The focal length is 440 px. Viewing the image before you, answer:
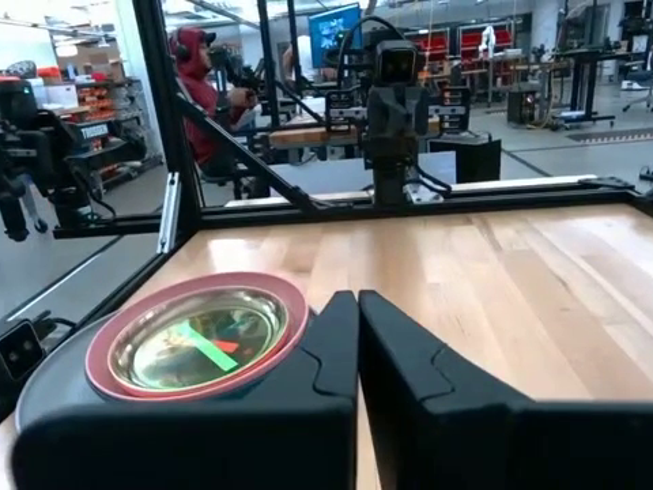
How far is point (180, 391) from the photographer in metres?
0.306

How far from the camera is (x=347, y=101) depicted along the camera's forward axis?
603 millimetres

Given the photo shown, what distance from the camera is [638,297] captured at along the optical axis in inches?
17.54

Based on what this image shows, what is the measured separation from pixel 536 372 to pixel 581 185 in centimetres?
51.0

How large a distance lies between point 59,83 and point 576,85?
5790 millimetres

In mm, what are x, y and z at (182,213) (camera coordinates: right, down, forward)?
(-250, -56, 764)

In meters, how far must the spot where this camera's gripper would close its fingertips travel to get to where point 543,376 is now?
0.302

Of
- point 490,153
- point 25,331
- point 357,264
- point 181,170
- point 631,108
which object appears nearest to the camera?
point 25,331

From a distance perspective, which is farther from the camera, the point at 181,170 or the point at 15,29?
the point at 15,29

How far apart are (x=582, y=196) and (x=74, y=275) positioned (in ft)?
9.809

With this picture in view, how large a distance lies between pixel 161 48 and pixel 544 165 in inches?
145.71

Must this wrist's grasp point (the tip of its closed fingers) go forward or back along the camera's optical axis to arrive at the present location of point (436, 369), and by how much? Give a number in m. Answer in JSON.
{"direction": "back", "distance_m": 0.041}

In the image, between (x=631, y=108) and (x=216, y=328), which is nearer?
(x=216, y=328)

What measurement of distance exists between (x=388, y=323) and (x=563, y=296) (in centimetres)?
44.0

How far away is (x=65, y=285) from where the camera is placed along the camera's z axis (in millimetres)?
2771

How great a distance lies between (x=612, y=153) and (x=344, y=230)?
13.472 ft

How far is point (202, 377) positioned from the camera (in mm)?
336

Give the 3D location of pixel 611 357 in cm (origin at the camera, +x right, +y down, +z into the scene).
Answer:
(22.9, 9.0, 36.5)

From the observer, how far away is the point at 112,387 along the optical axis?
1.037 ft

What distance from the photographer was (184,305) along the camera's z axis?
431 millimetres

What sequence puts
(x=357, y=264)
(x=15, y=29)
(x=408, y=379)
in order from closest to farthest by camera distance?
(x=408, y=379), (x=357, y=264), (x=15, y=29)

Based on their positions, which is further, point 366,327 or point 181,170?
point 181,170

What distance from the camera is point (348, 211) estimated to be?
0.749 m

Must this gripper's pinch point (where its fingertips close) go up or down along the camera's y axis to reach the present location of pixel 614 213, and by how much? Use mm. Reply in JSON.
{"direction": "up", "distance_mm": 66}

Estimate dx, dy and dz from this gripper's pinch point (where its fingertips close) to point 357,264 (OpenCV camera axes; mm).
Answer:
(33, 7, 472)

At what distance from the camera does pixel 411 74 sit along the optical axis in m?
0.576

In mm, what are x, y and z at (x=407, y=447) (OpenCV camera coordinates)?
(12, 31, 68)
